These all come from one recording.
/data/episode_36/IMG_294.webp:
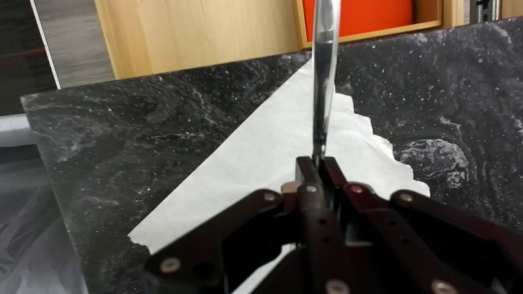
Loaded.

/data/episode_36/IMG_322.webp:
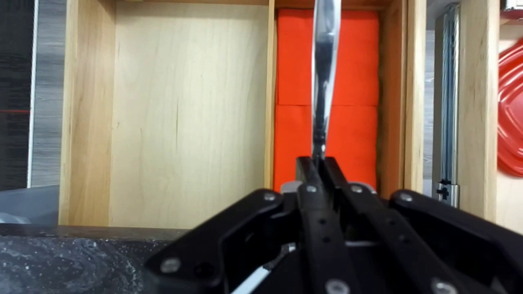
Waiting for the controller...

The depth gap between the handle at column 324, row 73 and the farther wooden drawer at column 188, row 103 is 24.6 centimeters.
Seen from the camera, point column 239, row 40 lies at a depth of 39.4 centimeters.
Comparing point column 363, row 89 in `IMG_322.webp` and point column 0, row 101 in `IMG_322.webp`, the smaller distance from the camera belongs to point column 363, row 89 in `IMG_322.webp`.
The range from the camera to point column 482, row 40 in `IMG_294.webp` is 24.4 centimeters.
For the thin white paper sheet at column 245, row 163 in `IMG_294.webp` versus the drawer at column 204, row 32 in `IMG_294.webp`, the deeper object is the drawer.
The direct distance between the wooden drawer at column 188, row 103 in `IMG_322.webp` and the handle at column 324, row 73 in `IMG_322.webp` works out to 27.9 centimeters.
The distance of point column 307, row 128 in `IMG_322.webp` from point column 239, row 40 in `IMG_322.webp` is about 14.8 centimeters.
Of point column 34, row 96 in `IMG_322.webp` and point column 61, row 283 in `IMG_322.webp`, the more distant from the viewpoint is point column 34, row 96 in `IMG_322.webp`.
